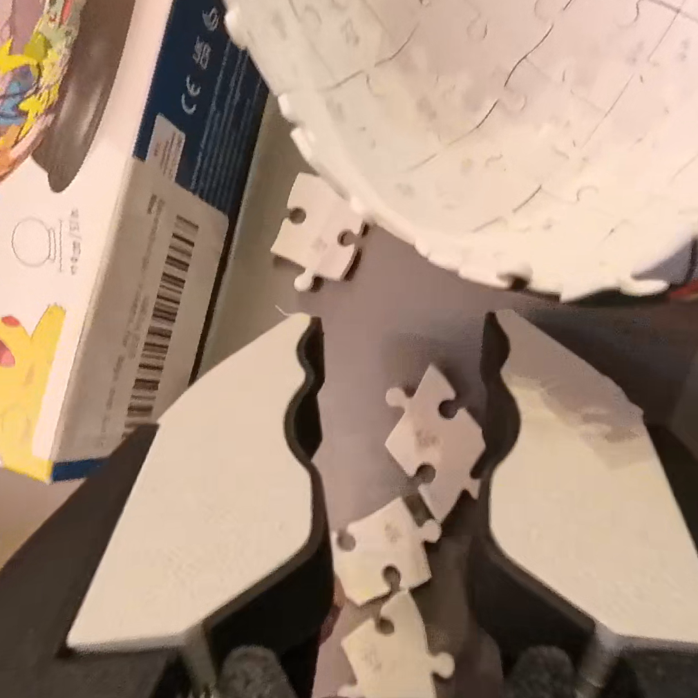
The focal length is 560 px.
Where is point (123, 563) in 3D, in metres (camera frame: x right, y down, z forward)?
(-0.027, 0.027, 0.072)

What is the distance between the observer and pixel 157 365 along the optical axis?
0.170 metres

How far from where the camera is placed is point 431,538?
0.491 ft

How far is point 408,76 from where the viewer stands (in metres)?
0.141

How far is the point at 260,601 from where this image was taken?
6.7cm

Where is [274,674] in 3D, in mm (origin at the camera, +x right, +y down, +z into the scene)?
(-7, 34, 58)

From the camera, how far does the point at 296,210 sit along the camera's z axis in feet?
0.598

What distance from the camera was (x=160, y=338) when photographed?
168 millimetres

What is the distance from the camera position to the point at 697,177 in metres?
0.118

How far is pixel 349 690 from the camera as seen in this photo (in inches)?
6.05

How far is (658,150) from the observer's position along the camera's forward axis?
13.1 centimetres
